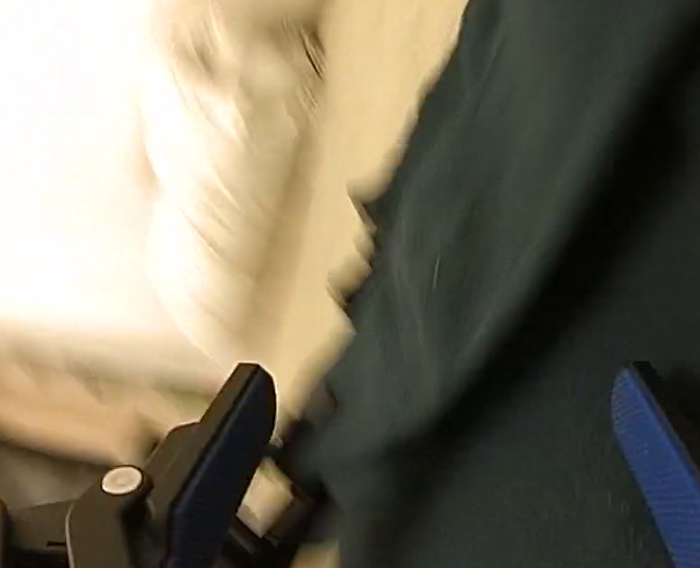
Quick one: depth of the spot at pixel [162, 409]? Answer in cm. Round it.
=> It's roughly 302 cm from the lens.
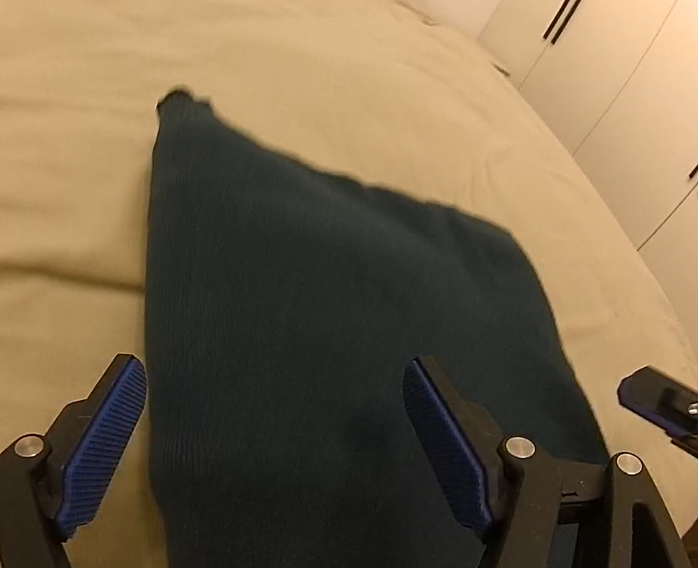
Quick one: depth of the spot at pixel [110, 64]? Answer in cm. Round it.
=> It's roughly 28 cm from the lens.
